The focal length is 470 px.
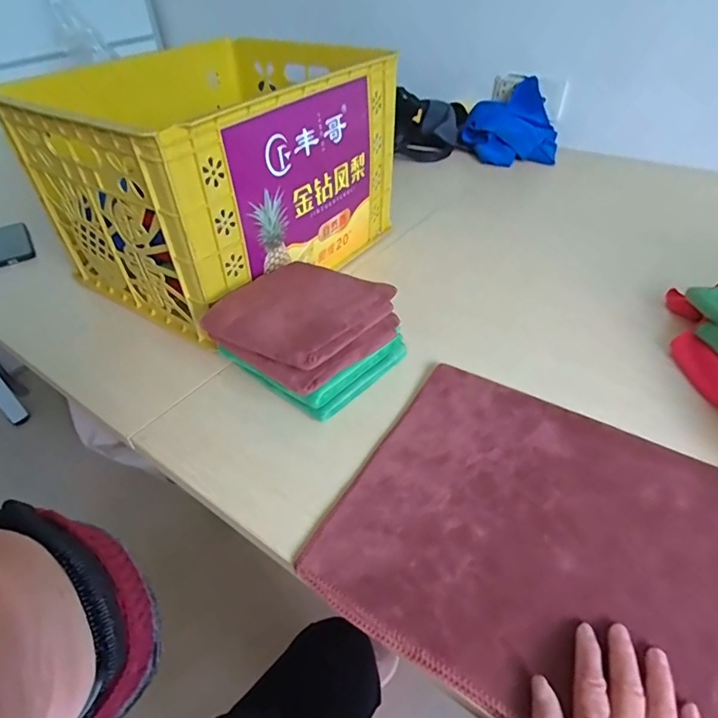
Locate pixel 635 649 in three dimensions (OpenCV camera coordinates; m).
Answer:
(0.208, 0.219, 0.354)

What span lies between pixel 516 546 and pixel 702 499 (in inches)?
7.56

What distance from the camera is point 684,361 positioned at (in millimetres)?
604

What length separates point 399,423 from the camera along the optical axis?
533 mm

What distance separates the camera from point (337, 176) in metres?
0.724

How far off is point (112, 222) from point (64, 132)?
0.113 m

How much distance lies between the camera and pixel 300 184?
0.659m

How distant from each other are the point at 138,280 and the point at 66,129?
20.2 centimetres

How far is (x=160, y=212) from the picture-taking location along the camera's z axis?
1.755 feet

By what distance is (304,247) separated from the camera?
0.714 meters

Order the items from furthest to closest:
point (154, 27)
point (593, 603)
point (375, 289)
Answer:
point (154, 27), point (375, 289), point (593, 603)

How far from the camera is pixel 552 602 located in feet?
1.243

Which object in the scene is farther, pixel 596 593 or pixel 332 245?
pixel 332 245

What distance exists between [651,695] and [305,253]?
62.9 centimetres

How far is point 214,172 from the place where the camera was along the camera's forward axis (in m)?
0.536

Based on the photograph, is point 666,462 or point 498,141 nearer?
point 666,462

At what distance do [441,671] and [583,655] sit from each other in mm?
103

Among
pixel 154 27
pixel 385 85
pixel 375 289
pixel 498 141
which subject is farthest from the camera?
pixel 154 27

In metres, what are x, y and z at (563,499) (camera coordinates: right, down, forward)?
(0.196, 0.136, 0.453)

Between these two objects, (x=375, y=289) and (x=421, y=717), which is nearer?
(x=375, y=289)

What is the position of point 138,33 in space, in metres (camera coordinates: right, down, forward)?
(-0.959, -1.416, 2.063)

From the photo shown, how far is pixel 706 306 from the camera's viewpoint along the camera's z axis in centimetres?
64.1

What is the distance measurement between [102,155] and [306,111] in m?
0.258
